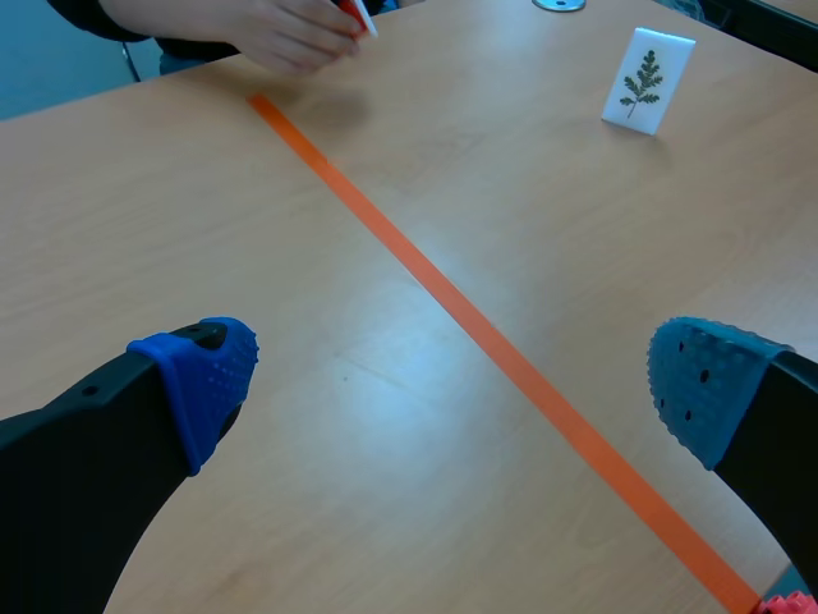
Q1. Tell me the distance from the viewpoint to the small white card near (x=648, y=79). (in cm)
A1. 48.9

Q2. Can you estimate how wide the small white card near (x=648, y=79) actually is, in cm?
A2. 5.8

